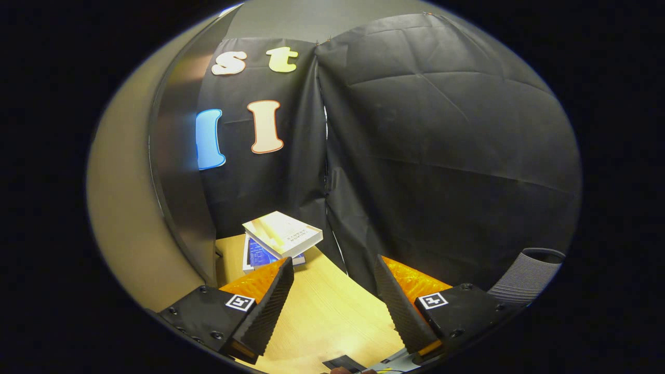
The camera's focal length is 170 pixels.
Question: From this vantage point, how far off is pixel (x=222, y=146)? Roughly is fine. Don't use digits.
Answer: Fifty-four centimetres.

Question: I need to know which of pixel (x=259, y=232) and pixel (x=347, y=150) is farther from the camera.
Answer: Pixel (x=347, y=150).

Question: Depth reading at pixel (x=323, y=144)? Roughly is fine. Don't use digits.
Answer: Eighty centimetres.

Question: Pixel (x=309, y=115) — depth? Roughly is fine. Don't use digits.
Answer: Seventy-six centimetres.

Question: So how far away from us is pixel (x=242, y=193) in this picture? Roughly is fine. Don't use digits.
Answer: Sixty-four centimetres.

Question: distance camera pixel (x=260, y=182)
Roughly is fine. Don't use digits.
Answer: Seventy centimetres.

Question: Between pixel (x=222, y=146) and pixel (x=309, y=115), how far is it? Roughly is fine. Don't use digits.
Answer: Forty-six centimetres.

